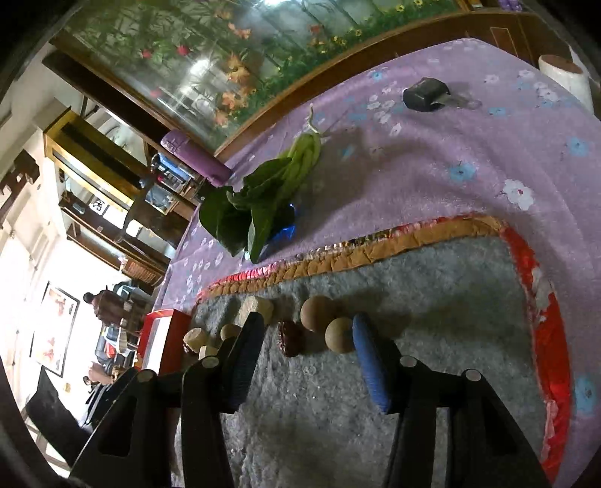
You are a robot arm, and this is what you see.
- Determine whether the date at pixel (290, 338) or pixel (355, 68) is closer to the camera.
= date at pixel (290, 338)
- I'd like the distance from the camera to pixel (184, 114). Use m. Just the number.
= 1.15
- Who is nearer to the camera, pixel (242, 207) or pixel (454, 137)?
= pixel (454, 137)
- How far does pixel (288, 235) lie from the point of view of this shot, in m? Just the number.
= 0.25
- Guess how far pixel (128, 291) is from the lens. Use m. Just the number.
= 2.81
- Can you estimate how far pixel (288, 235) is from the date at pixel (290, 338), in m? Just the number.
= 0.12
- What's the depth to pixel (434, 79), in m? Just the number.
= 0.18
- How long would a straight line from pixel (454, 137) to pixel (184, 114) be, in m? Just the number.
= 1.61
